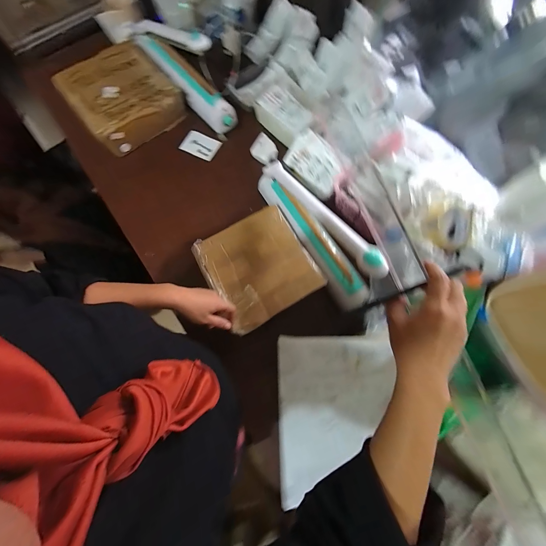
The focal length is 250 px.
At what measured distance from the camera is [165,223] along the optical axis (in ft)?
2.28

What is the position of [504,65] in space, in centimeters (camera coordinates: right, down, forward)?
(81.9, -73.2, 87.3)

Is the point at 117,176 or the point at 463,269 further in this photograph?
the point at 117,176

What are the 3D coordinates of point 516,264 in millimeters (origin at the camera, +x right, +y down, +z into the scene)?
(468, -16, 476)

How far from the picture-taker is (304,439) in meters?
0.56

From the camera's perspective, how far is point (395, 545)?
218 millimetres

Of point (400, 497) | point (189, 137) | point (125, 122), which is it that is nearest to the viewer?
point (400, 497)

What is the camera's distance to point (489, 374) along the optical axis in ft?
1.56

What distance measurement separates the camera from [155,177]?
732 mm

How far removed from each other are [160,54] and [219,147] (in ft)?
1.04

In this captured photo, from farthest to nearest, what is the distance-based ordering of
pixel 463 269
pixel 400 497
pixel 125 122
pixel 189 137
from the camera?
pixel 189 137, pixel 125 122, pixel 463 269, pixel 400 497

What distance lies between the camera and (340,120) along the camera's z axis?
0.63 m

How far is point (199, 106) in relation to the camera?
72.3cm

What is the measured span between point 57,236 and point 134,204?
420 mm

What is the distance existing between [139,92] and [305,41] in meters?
0.52

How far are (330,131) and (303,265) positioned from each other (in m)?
0.37

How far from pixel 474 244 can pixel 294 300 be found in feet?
1.23

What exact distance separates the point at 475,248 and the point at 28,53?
1.45m

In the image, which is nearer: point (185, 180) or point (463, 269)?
point (463, 269)

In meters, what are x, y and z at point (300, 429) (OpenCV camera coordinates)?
(0.065, 0.365, 0.577)

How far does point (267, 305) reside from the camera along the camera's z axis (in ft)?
1.78

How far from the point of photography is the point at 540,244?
54.5 centimetres
